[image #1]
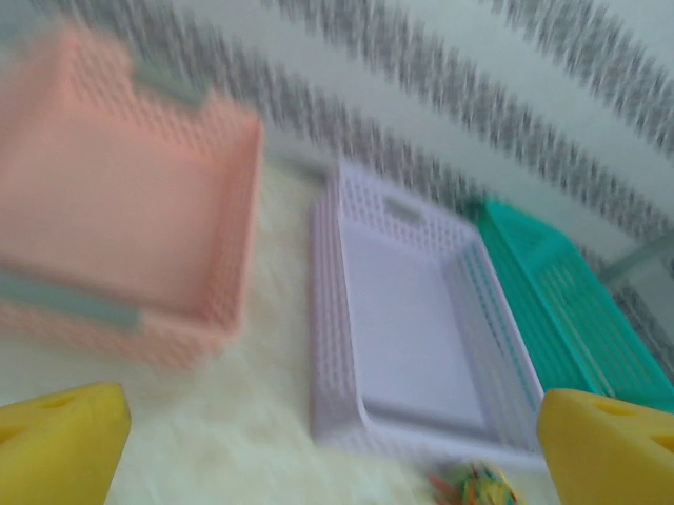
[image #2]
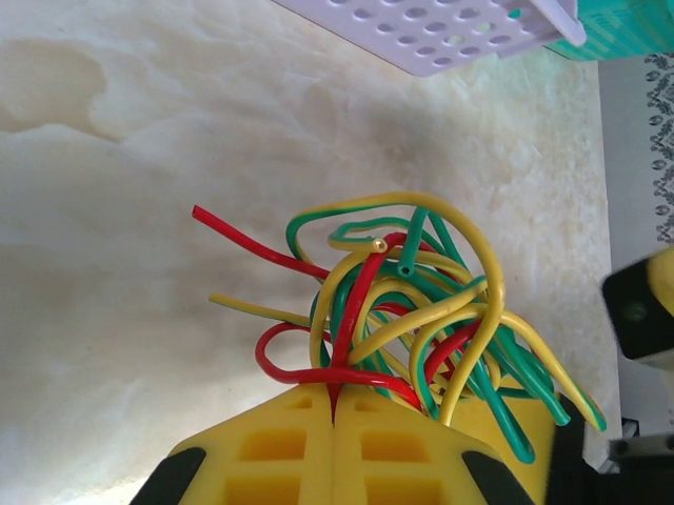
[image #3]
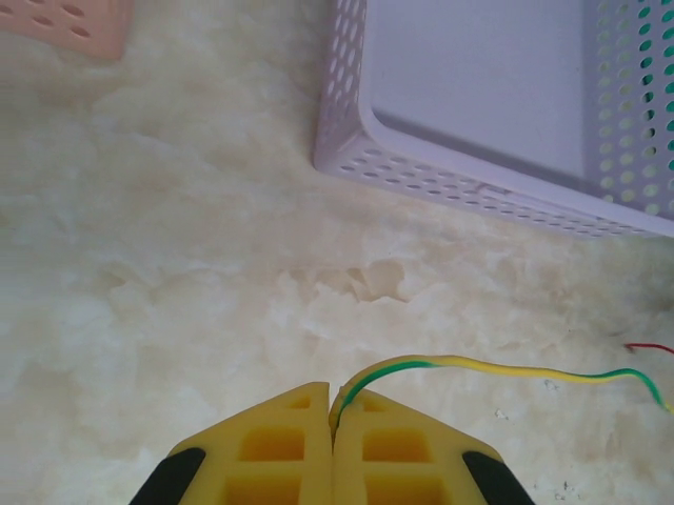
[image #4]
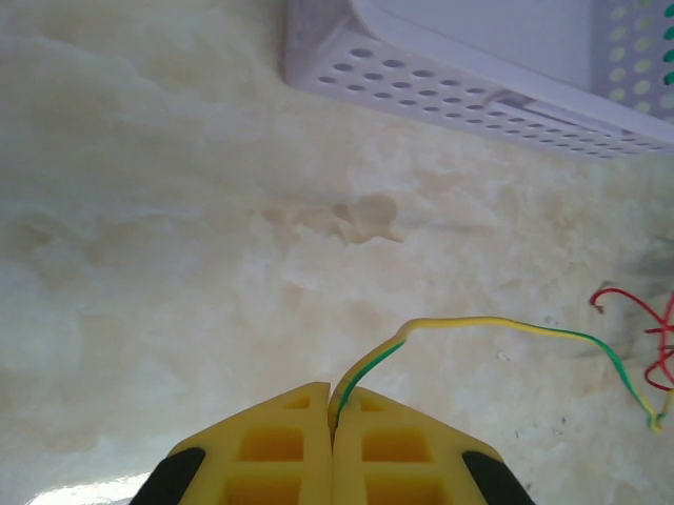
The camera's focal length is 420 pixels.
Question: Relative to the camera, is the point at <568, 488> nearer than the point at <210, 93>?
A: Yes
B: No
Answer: B

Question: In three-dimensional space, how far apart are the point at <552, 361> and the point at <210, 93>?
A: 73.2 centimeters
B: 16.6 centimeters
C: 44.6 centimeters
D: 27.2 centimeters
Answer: D

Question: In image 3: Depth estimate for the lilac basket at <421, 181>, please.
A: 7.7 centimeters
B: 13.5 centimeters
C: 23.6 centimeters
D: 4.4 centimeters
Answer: C

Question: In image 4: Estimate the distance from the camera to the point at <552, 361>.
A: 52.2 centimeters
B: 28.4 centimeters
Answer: B

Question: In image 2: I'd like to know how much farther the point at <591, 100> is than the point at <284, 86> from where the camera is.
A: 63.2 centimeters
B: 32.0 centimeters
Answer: B

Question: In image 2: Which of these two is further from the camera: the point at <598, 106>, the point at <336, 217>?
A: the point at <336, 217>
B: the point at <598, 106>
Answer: B

